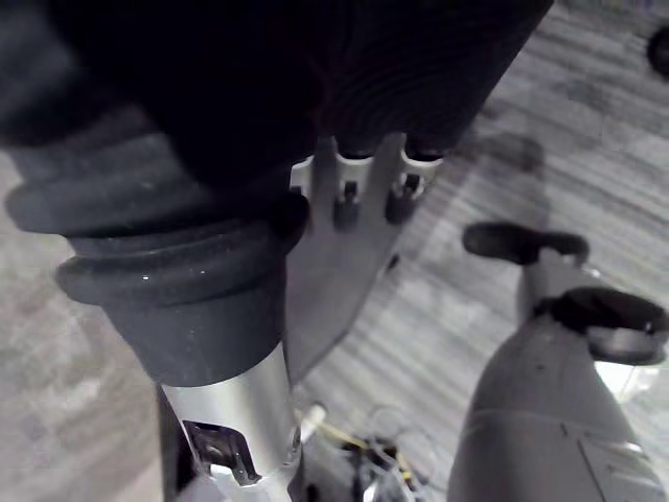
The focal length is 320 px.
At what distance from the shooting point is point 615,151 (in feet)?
1.39

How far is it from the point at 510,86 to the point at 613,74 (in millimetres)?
120

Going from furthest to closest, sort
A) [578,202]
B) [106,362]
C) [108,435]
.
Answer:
1. [578,202]
2. [108,435]
3. [106,362]

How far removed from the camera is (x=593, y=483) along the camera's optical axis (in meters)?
0.16

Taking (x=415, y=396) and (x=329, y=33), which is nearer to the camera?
(x=329, y=33)

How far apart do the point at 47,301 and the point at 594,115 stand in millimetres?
595

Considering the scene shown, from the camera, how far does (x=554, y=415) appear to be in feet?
0.71

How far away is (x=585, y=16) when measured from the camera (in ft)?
1.27

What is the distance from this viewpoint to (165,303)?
0.175ft

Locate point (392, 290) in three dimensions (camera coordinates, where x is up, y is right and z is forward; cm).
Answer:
(-6.3, 15.5, 73.0)

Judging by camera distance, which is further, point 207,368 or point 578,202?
point 578,202

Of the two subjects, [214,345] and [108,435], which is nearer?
[214,345]

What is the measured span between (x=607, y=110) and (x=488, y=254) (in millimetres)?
262

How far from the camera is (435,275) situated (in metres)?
0.65

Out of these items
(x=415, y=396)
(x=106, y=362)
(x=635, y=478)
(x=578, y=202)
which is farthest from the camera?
(x=415, y=396)

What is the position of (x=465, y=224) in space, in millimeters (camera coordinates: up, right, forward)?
(72, 258, 578)

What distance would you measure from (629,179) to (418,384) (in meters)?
0.60

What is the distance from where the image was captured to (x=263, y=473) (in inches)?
3.04

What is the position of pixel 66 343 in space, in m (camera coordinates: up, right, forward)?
(-0.022, -0.072, 0.086)

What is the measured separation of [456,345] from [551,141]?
17.09 inches

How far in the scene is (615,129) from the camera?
0.41m

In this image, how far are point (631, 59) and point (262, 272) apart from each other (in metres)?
0.57

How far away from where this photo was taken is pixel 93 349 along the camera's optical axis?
0.09 meters
